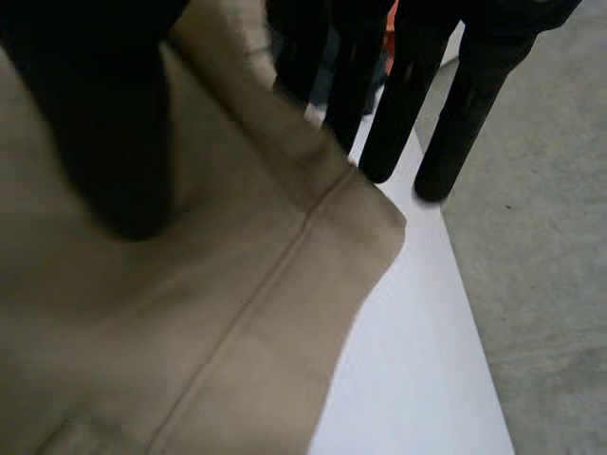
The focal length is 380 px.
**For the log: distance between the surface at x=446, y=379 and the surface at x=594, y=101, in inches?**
18.6

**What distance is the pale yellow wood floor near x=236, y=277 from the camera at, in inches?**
not found

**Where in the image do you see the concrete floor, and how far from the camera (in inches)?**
x=541, y=284, 19.9 in

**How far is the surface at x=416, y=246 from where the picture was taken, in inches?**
19.1

